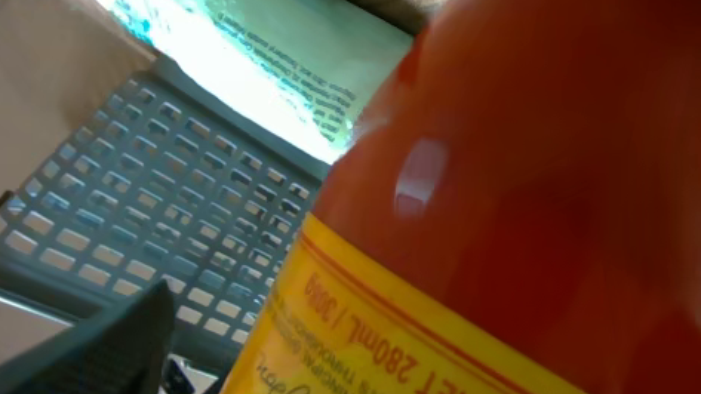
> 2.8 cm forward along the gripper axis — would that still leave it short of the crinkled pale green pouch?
Yes.
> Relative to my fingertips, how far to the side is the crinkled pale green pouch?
Left by 2.9 cm.
